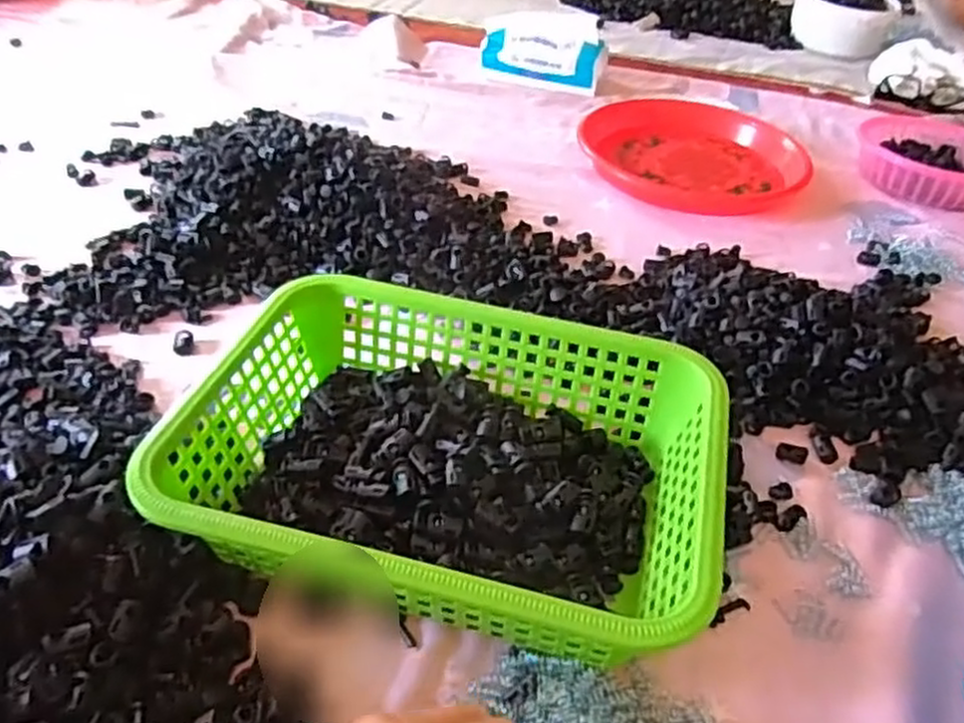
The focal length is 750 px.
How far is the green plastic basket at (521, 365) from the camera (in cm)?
44.9
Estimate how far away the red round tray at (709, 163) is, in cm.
87.5
